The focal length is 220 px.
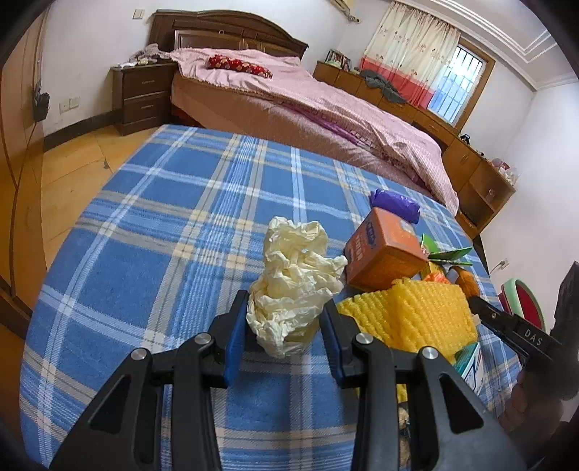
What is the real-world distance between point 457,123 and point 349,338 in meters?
3.759

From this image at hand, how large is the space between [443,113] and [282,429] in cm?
391.5

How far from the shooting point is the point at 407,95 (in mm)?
2375

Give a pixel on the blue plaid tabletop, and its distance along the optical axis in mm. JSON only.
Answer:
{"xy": [151, 253], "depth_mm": 132}

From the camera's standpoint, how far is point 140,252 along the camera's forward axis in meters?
0.129

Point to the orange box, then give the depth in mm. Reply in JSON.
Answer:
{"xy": [383, 253], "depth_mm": 138}

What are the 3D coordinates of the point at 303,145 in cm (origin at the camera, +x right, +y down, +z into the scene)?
(7.0, -39.9, 88.0)

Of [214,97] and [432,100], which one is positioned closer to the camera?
[214,97]

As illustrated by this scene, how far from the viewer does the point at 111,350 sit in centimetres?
8.2

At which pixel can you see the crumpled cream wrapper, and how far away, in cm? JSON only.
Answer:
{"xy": [295, 290], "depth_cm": 10.0}

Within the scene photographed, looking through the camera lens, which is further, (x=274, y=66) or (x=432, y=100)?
(x=432, y=100)

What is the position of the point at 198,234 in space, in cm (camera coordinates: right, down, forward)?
(-6.5, -0.4, 15.6)

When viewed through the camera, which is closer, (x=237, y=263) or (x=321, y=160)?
(x=237, y=263)

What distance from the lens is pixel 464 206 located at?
2070 millimetres

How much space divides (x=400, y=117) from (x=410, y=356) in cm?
328.2

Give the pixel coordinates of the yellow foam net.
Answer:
(416, 311)

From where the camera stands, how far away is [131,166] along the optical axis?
7.13 inches

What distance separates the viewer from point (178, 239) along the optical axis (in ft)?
0.483

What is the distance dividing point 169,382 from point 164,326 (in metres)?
0.053

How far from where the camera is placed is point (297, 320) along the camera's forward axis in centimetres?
9.7

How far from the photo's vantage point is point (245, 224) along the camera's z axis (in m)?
0.178
